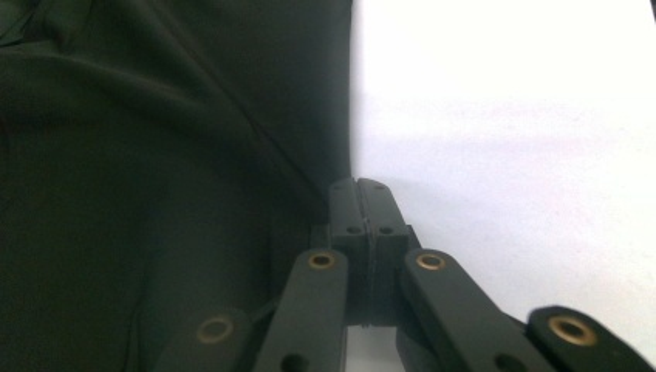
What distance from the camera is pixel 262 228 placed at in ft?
0.405

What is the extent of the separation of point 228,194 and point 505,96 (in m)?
0.118

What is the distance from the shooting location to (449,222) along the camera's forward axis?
117mm

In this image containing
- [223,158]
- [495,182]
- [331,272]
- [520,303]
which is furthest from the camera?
[223,158]

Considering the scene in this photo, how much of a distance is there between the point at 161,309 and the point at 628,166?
163mm

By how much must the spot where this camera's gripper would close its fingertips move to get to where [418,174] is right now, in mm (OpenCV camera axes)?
(24, -11, 10)

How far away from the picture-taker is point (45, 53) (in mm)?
198

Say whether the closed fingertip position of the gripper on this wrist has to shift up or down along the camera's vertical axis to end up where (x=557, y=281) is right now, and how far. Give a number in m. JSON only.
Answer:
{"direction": "down", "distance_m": 0.022}

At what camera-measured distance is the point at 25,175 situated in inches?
6.66

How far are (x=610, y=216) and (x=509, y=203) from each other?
29 mm

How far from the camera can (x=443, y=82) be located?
14.3 cm

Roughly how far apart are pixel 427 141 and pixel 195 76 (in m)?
0.117

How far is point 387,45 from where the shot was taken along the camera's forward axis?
15.0cm

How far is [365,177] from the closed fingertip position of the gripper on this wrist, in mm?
10

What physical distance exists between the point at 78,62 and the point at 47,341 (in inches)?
5.95

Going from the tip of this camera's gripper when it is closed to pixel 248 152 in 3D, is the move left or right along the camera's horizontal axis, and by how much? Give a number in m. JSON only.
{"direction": "left", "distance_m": 0.042}

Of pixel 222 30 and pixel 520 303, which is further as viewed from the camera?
pixel 222 30

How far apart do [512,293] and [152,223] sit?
0.132 m

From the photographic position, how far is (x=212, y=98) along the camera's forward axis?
0.162 meters

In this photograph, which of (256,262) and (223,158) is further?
(223,158)

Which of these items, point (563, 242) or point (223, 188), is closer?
point (563, 242)

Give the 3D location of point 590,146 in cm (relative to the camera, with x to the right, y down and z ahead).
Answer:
(9.4, -1.4, 11.9)

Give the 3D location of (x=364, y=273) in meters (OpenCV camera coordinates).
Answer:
(0.009, 0.021, 0.080)

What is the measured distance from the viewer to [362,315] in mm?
82

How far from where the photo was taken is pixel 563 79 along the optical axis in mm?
133

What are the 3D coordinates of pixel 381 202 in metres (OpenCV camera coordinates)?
(0.014, 0.004, 0.089)

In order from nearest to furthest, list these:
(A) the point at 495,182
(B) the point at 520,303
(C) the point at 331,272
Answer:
1. (C) the point at 331,272
2. (B) the point at 520,303
3. (A) the point at 495,182
